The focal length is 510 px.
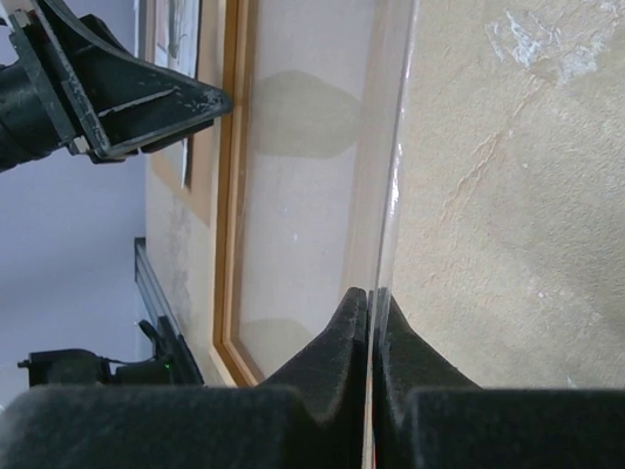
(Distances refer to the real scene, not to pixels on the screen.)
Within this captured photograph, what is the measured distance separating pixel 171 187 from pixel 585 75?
0.50 metres

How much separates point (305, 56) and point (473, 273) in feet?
0.54

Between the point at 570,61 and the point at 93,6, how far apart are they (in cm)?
68.1

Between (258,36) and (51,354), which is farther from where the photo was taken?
(51,354)

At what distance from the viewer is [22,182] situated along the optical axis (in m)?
0.73

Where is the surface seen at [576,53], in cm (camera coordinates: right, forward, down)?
(7.3, 13.4, -5.1)

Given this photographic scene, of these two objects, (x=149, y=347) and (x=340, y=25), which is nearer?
(x=340, y=25)

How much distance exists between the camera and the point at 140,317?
831mm

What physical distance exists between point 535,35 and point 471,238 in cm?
6.9

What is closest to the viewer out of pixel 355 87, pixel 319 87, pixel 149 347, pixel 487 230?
pixel 487 230

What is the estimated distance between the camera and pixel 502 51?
0.519 ft

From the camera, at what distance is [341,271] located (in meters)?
0.26

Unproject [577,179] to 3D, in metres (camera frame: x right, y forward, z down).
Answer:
(0.075, 0.137, -0.016)

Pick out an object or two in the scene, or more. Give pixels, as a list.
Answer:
- clear pane [389, 131]

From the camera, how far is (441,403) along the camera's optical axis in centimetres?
3.2

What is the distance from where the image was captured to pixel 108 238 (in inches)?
31.87

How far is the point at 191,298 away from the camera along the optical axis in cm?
55.0

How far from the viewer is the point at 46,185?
74.5 cm
